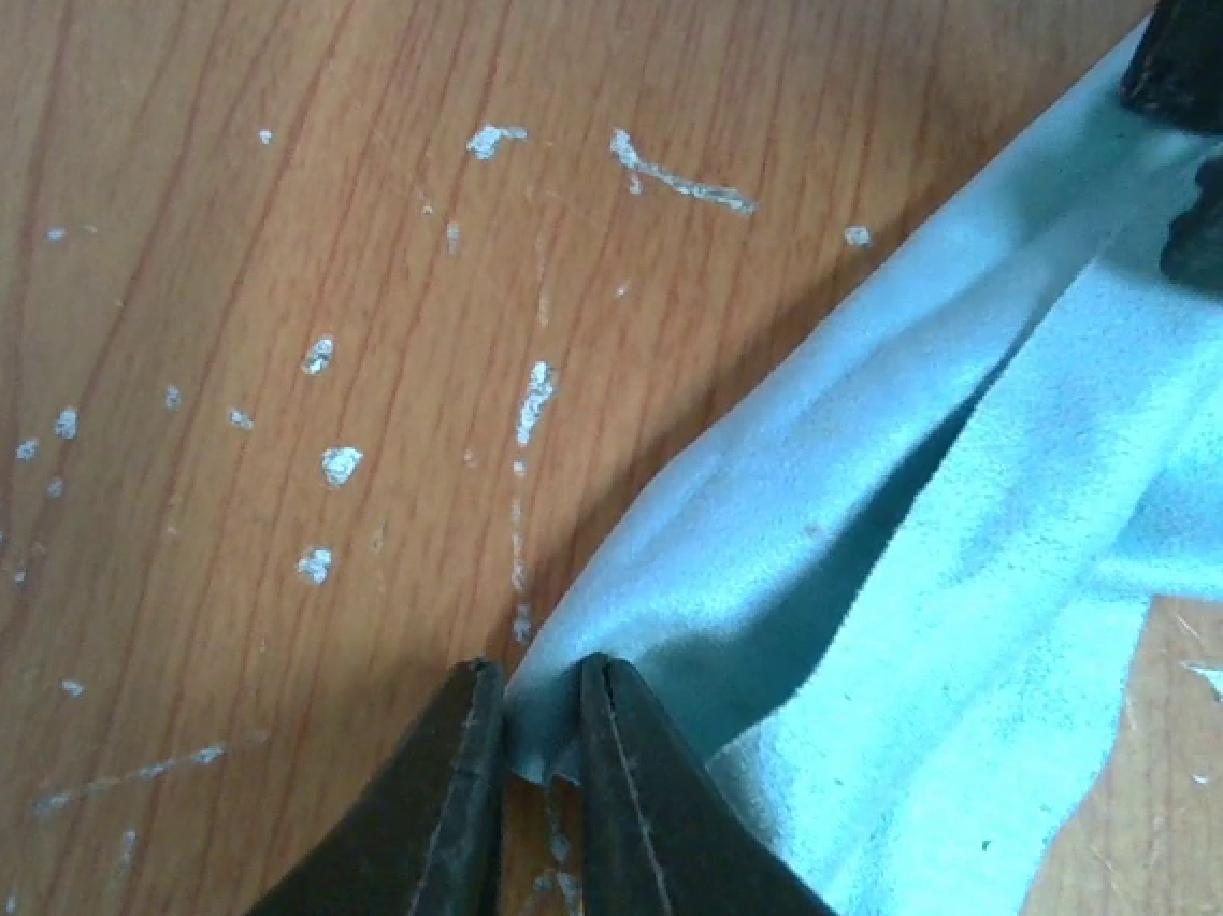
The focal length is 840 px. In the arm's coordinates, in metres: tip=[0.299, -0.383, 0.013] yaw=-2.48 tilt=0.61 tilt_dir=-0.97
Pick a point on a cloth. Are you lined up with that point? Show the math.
Cloth: at (923, 534)
Where the gripper would land if it went straight down: (540, 714)
Error right in the image ≈ 0.040 m
Error up in the image ≈ 0.020 m
Image right, in the arm's axes = (cos(yaw), sin(yaw)) = (cos(-2.48), sin(-2.48)) = (-0.789, -0.614)
Image up, in the arm's axes = (-sin(yaw), cos(yaw)) = (0.614, -0.789)
Move = error right · image right + error up · image up = 0.040 · (-0.789, -0.614) + 0.020 · (0.614, -0.789) = (-0.019, -0.040) m
Goal = tip + move = (0.299, -0.383) + (-0.019, -0.040) = (0.280, -0.423) m
Distance to move = √((-0.019)² + (-0.040)²) = 0.044 m
Lined up (within 0.02 m)? 0.044 ≥ 0.02, so no
